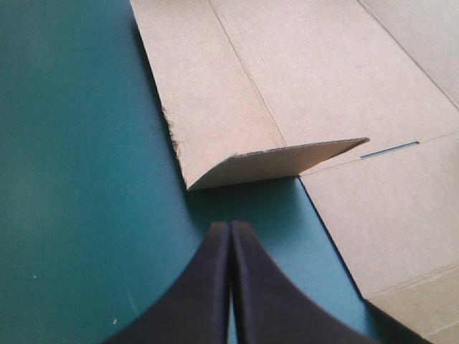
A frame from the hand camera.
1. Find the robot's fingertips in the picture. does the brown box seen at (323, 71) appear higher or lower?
The brown box seen at (323, 71) is higher in the picture.
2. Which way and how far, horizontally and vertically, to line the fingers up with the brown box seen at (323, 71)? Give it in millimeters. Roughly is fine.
The offset is 94 mm right and 25 mm up.
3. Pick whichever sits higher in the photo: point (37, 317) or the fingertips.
The fingertips are higher in the photo.
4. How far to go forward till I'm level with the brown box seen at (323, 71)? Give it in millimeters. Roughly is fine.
Close to 249 mm.
